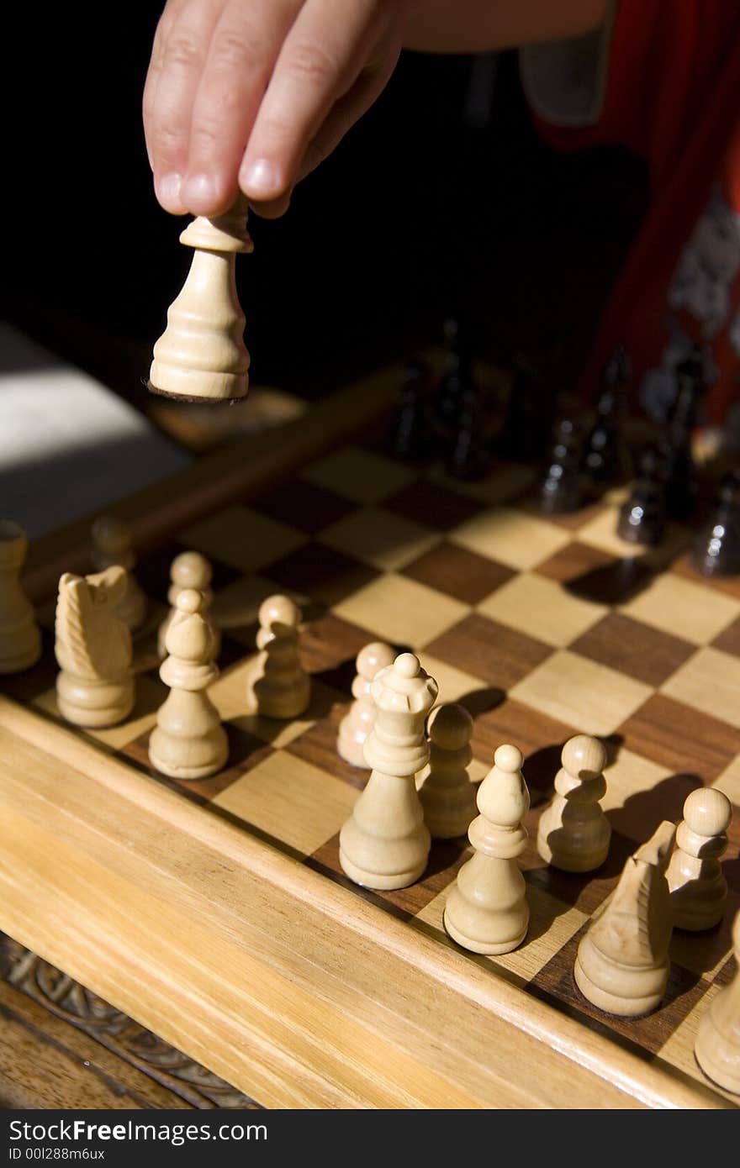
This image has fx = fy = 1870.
<question>Quick question, how long is the black chess piece at (682, 437)?</question>
<answer>61 mm.</answer>
